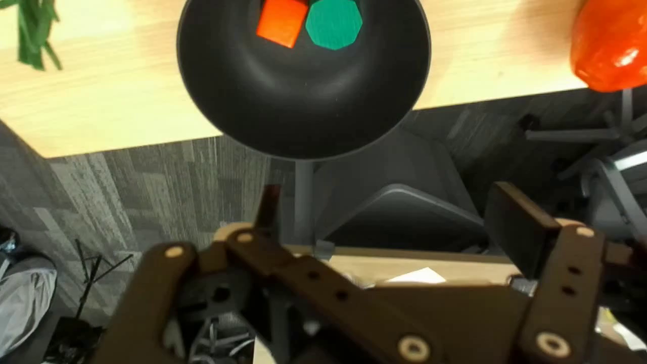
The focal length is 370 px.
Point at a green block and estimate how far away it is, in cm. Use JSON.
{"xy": [333, 24], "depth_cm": 25.9}
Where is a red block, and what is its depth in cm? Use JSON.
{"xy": [283, 20], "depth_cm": 26.9}
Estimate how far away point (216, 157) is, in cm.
171.3
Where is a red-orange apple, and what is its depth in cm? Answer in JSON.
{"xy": [614, 48], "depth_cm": 25.5}
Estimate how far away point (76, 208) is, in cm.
200.1
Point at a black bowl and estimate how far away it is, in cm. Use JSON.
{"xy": [304, 122], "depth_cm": 32.2}
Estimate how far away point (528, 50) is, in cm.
32.2
